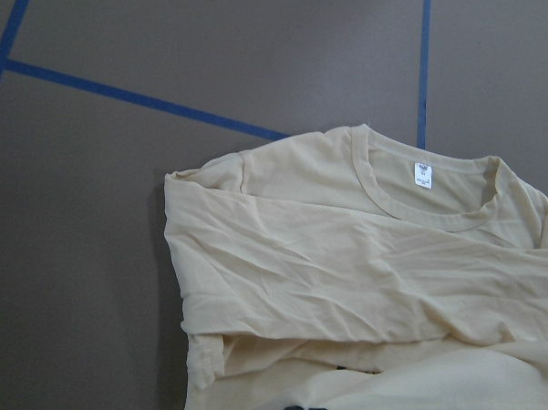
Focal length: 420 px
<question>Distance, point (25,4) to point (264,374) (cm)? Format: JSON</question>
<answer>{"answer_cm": 38}</answer>
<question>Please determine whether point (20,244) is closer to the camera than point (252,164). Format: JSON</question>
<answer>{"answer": true}</answer>
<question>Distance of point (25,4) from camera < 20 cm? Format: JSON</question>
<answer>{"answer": false}</answer>
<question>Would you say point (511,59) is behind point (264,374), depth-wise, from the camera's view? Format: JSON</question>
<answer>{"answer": true}</answer>
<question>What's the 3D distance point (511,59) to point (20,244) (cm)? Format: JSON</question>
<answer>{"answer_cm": 56}</answer>
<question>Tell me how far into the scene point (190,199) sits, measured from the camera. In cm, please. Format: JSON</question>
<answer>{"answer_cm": 35}</answer>
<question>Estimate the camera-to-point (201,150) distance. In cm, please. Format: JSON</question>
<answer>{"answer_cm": 38}</answer>
